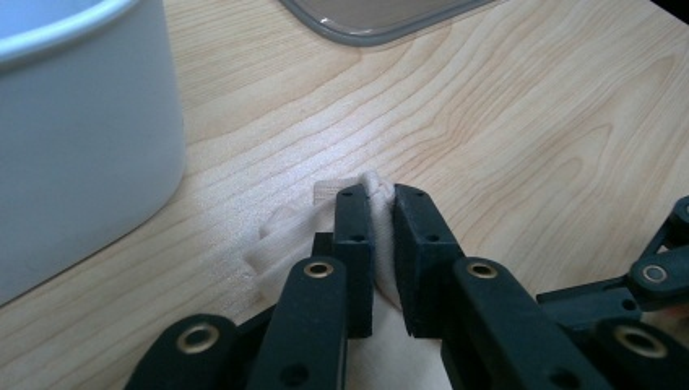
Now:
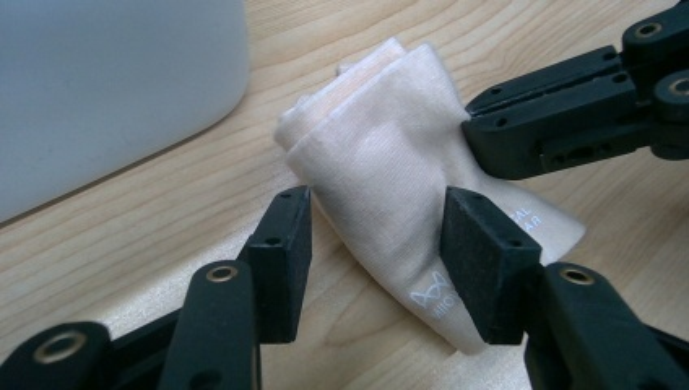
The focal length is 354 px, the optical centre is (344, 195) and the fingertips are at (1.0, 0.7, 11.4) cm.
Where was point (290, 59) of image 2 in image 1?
[230, 130]
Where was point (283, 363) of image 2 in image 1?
out of view
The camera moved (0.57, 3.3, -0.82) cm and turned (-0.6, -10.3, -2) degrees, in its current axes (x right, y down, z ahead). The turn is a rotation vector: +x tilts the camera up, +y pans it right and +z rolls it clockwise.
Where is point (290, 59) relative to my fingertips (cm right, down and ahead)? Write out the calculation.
Match in image 1: (230, 130)
Lens distortion: small
Corrected for the turn = (230, 130) rotated by (0.6, 10.3, 2) degrees = (299, 126)
Disparity in y = 126 − 59 = 67 px
Pixels from centre = 126 − 195 = -69 px
Depth = (focal length × move down − pixels from centre × move ahead) / disparity = (354 × 3.3 − (-69) × (-0.82)) / 67 = (1168.2 − 56.58) / 67 = 1111.62 / 67 = 16.6 cm
Right of the camera = (x − centre x) × depth / focal length = (290 − 344) × 16.6 / 354 = -2.5 cm
Down from the camera = (y − centre y) × depth / focal length = (59 − 195) × 16.6 / 354 = -6.4 cm
Offset = (right, down, depth) − fingertips = (-2.5, -6.4, 16.6) − (1.0, 0.7, 11.4) = (-3.5, -7.1, 5.2) cm
Would the fingertips close on that exact spot? no
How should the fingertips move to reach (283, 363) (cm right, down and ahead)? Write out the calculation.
Match in image 1: out of view, so can't triangulate
Depth by eye ≈ 10.2 cm
Right of the camera = (x − centre x) × depth / focal length = (283 − 344) × 10.2 / 354 = -1.8 cm
Down from the camera = (y − centre y) × depth / focal length = (363 − 195) × 10.2 / 354 = 4.8 cm
Offset = (right, down, depth) − fingertips = (-1.8, 4.8, 10.2) − (1.0, 0.7, 11.4) = (-2.8, 4.1, -1.2) cm
Would the fingertips close on that exact spot? no
